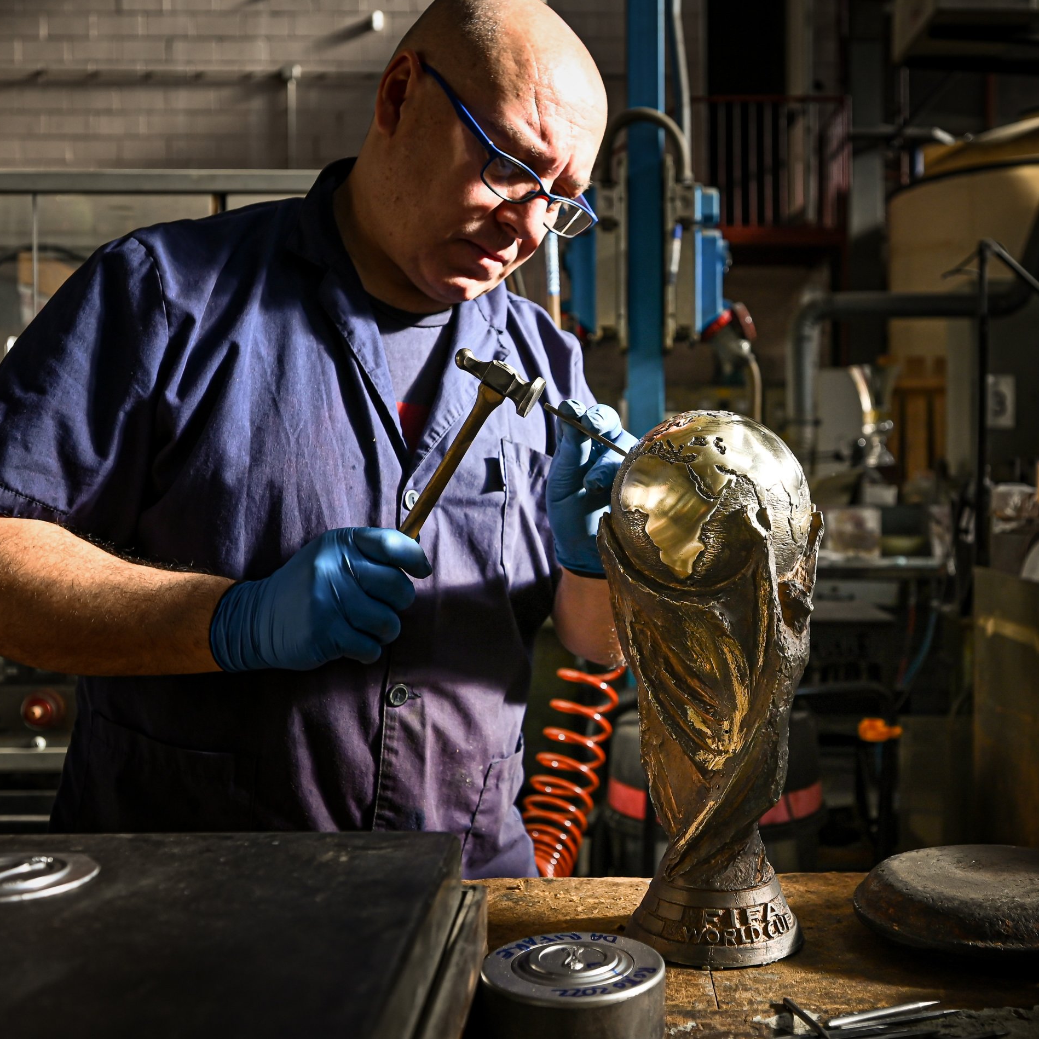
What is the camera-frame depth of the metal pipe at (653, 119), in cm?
270.3
